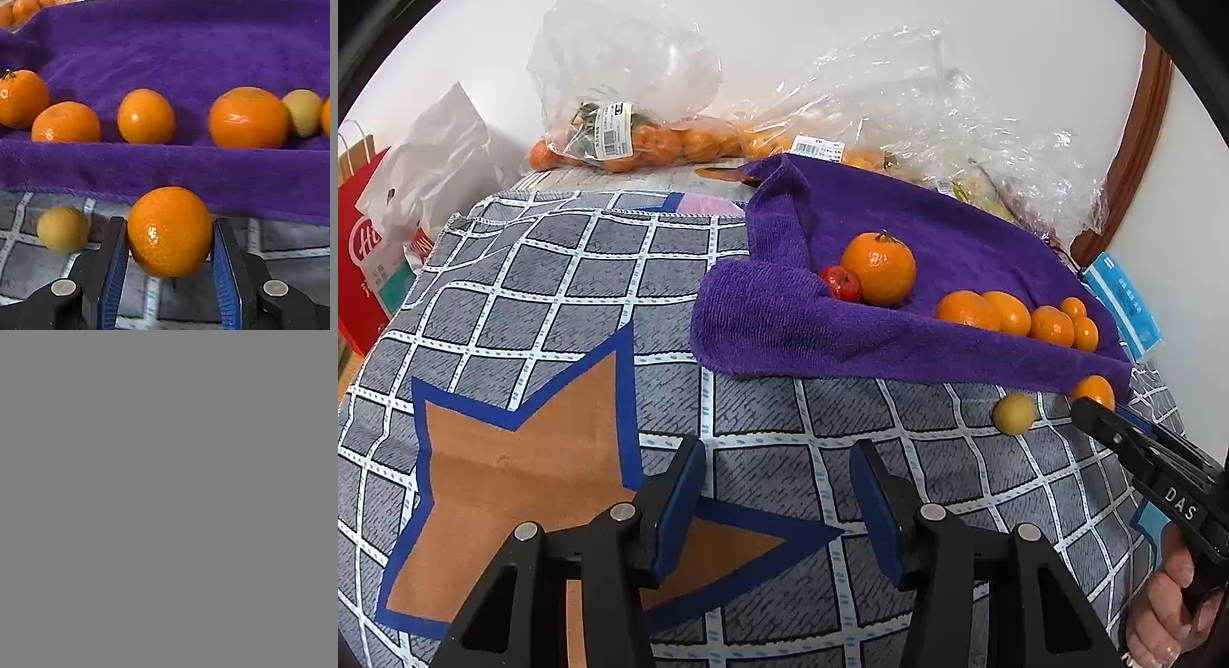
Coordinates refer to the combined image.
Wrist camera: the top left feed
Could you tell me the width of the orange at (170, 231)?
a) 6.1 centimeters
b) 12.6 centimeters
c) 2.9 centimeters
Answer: c
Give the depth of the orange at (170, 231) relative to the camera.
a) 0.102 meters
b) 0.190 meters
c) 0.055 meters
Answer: a
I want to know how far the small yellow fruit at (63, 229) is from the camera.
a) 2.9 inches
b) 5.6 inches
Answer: b
